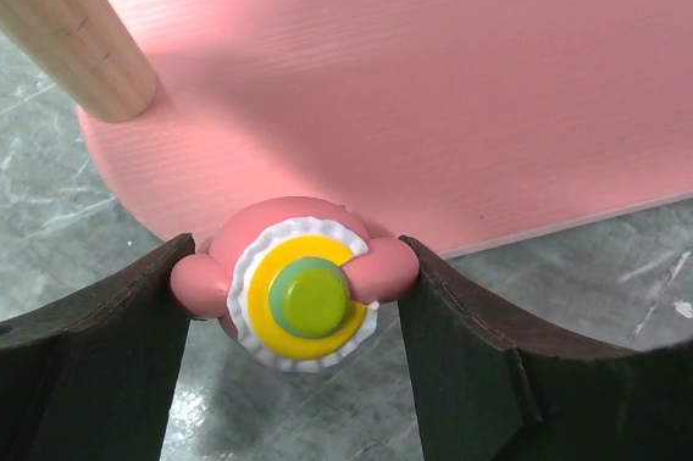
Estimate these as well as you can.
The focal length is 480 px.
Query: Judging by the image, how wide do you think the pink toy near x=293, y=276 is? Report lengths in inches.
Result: 1.6 inches.
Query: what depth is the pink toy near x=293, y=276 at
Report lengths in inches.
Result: 3.7 inches.
